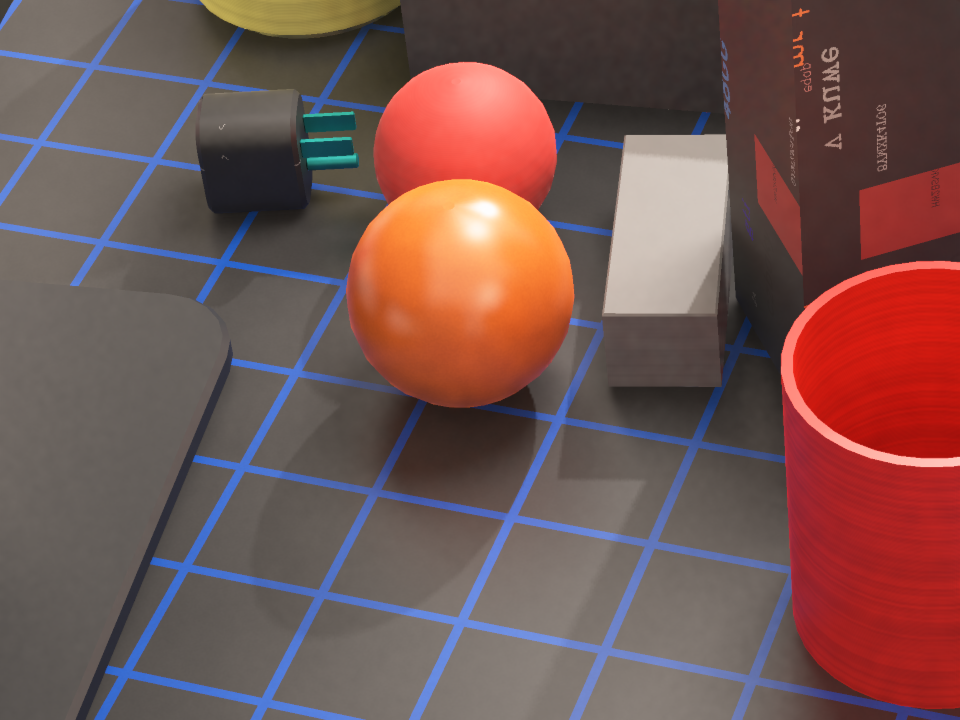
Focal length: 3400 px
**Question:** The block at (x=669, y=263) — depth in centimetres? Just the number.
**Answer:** 100.3

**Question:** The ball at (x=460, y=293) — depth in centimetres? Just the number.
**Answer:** 96.2

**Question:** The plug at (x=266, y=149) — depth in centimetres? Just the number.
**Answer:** 106.1

